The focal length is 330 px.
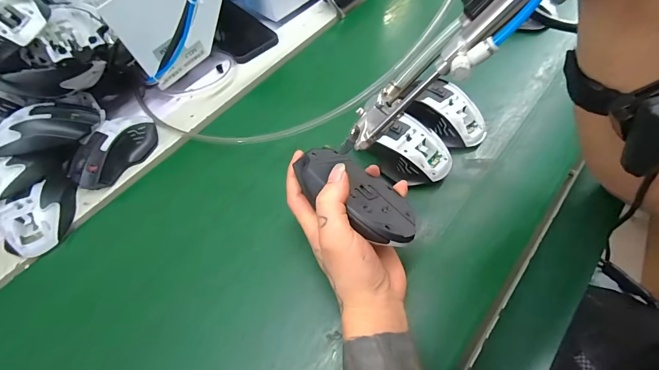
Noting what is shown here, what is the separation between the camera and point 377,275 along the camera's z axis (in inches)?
9.58

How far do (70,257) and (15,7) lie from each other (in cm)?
27.0

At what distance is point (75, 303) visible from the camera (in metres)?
0.33

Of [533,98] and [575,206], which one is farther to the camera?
[533,98]

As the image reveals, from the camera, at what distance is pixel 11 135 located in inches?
14.33

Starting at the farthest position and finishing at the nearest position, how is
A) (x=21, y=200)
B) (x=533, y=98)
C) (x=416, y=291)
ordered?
(x=533, y=98) → (x=21, y=200) → (x=416, y=291)

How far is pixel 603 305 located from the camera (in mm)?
391

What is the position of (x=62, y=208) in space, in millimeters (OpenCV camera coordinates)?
(-303, 27, 377)

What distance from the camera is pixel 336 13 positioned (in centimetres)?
54.0

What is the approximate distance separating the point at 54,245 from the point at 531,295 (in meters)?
0.49

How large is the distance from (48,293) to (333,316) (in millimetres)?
290

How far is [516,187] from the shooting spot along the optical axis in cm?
38.2

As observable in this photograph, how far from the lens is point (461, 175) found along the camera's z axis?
0.38 m

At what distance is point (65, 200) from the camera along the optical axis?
0.39 metres

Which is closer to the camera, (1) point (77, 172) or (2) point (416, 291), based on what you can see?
(2) point (416, 291)

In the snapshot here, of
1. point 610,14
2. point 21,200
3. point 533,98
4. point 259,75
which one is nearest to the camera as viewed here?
point 610,14

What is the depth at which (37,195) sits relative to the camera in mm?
366

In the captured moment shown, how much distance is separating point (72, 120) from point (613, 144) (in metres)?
0.53

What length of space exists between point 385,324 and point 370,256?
0.05 meters

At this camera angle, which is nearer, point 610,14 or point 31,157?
point 610,14

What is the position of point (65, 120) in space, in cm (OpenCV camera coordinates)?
(-30.0, -7.3, 37.7)

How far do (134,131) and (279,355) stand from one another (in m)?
0.32

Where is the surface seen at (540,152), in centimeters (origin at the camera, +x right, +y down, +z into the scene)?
(25.2, -3.9, 39.6)
